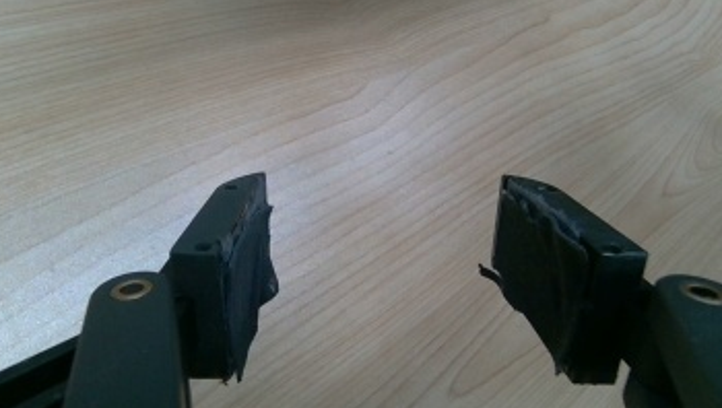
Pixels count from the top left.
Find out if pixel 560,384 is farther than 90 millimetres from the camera Yes
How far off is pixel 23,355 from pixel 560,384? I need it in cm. About 19.5 centimetres
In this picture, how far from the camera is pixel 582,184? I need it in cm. About 24.4 centimetres
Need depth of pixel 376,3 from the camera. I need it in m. About 0.239 metres
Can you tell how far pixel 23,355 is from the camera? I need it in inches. About 4.9 inches
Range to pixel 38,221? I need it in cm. About 13.9 centimetres
